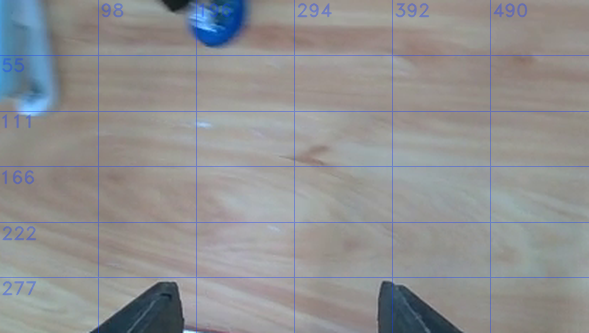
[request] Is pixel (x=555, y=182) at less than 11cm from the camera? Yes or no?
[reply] no
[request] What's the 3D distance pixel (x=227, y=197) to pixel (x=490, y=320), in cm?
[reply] A straight line from pixel (x=227, y=197) to pixel (x=490, y=320) would be 15.5cm long.
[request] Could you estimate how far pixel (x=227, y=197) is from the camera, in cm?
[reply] Looking through the camera, pixel (x=227, y=197) is about 34.2cm away.
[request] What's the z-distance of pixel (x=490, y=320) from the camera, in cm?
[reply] Along the camera's viewing axis, pixel (x=490, y=320) is 26.8cm out.
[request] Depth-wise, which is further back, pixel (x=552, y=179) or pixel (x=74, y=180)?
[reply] Between pixel (x=552, y=179) and pixel (x=74, y=180), the more distant from the lens is pixel (x=74, y=180).
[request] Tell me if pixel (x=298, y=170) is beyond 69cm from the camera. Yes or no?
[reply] no
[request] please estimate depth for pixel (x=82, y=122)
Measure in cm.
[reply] In camera coordinates, pixel (x=82, y=122) has a depth of 40.4cm.
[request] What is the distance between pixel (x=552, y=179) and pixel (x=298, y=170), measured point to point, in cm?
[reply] In the real scene, pixel (x=552, y=179) and pixel (x=298, y=170) are separated by 12.5cm, point to point.
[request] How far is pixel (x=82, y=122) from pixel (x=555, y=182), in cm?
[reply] Pixel (x=555, y=182) lies at a distance from pixel (x=82, y=122) of about 29.1cm.
